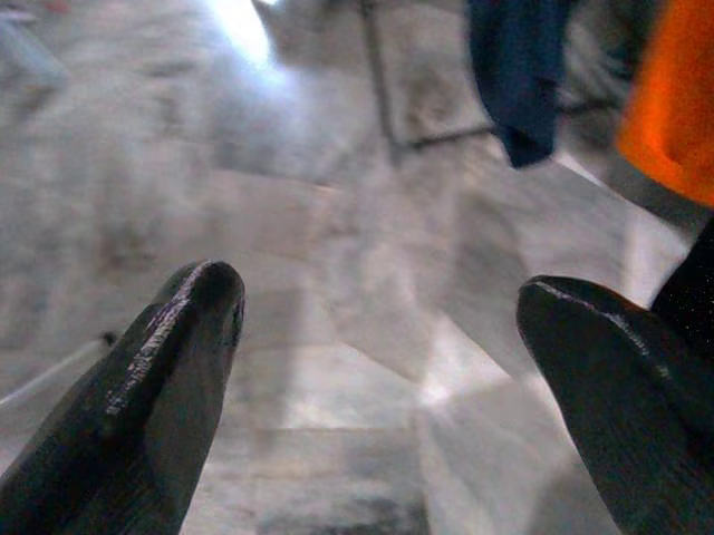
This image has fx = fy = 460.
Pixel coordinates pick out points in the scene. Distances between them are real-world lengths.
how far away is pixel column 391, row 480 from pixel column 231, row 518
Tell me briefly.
Close to 24.9 cm.
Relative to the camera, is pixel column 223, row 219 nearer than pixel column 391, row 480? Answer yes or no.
No
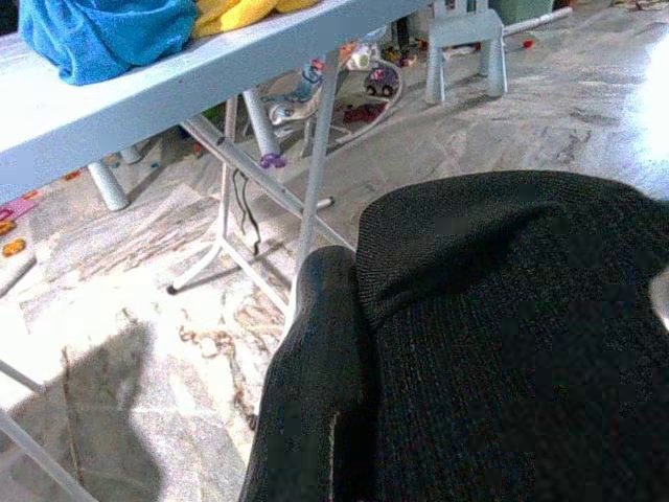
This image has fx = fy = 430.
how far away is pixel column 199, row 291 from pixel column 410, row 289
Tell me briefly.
Close to 122.2 cm.
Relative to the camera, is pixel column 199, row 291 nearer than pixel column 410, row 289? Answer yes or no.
No
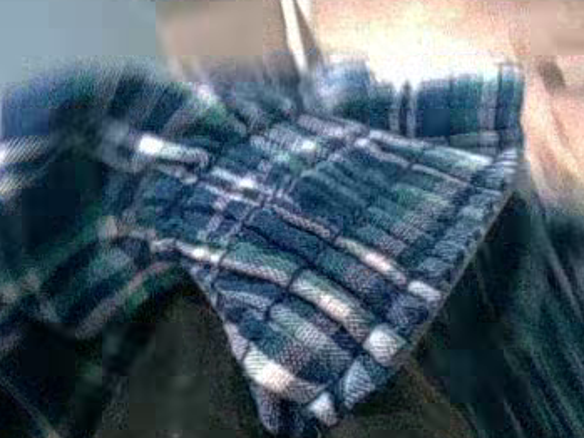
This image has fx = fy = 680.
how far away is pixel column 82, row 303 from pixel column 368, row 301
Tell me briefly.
Close to 3.7 cm.
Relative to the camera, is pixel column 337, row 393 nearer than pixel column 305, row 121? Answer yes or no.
Yes
